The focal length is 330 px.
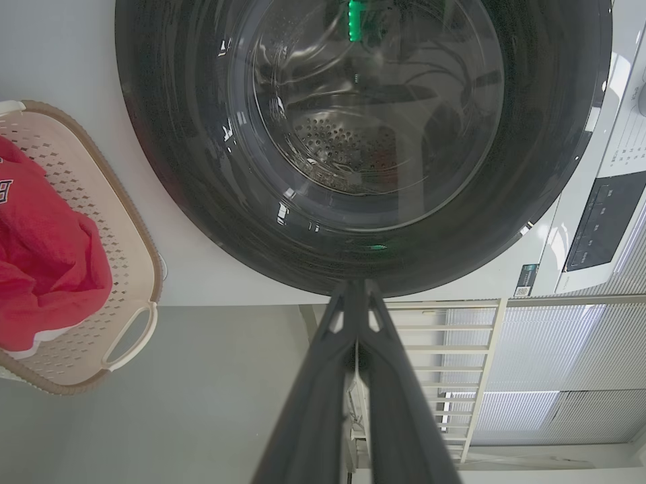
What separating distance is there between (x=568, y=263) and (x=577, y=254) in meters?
0.019

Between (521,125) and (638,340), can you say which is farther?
(638,340)

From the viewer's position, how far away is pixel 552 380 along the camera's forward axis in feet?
7.197

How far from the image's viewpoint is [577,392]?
224.3 centimetres

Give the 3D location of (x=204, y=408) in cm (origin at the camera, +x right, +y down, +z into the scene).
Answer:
(-30.5, 43.4, 85.7)

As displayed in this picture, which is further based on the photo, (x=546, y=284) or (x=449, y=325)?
(x=449, y=325)

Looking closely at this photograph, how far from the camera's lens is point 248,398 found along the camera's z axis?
110.9 cm

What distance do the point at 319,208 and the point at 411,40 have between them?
0.233 meters

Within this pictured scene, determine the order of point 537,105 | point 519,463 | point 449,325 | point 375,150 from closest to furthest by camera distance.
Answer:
point 537,105, point 375,150, point 449,325, point 519,463

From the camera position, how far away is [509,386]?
2.294 m

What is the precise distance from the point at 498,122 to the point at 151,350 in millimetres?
738

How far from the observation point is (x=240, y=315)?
1.101 m

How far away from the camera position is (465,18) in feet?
1.079

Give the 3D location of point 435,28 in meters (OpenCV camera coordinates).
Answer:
(0.122, -0.231, 0.348)

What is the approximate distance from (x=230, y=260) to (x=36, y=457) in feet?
1.230

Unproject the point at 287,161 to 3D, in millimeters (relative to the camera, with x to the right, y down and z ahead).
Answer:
(-44, -107, 453)

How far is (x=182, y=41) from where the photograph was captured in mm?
338

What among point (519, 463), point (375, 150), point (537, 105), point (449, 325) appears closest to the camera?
point (537, 105)

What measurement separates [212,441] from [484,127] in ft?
3.176

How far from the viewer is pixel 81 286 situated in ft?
1.167

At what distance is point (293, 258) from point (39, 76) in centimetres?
36.4

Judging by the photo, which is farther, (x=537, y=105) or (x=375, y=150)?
(x=375, y=150)

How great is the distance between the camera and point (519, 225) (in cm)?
37.1
